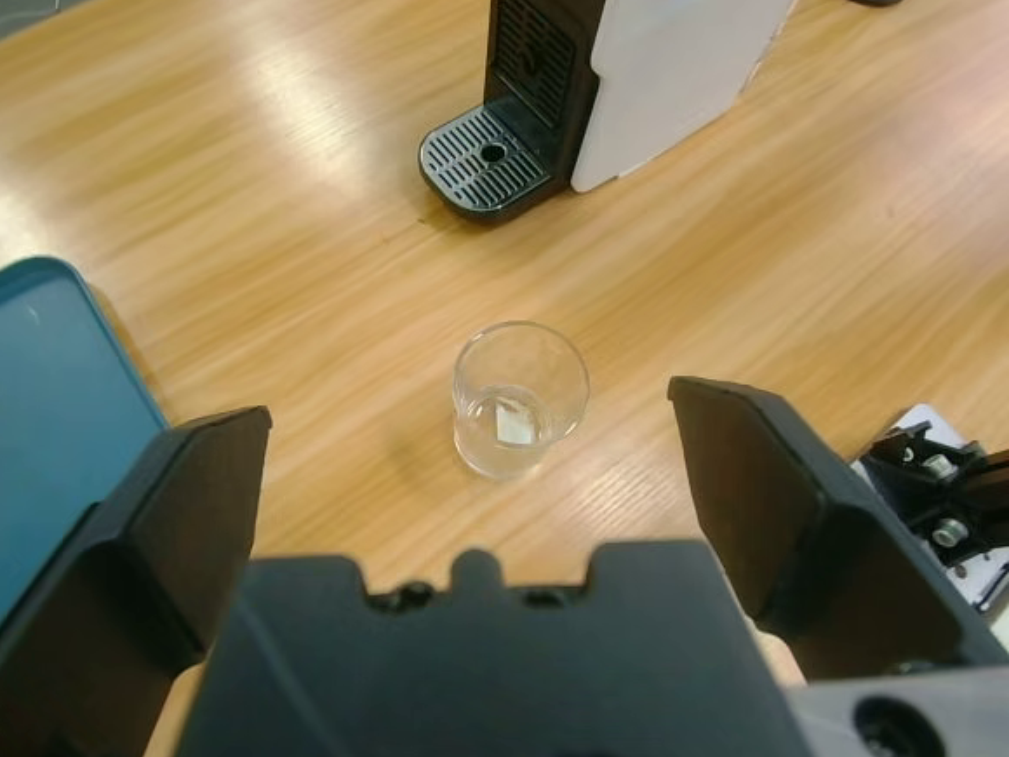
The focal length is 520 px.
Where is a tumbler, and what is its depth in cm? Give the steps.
Pixel: (521, 401)
Endpoints: (521, 322), (521, 474)
Apparent size = 474 - 322 = 152 px
True size: about 9.4 cm
Distance = focal length * true size / apparent size = 520 * 9.4 / 152 = 32.2 cm
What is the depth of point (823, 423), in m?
0.359
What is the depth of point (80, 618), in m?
0.068
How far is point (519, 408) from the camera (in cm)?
34.8
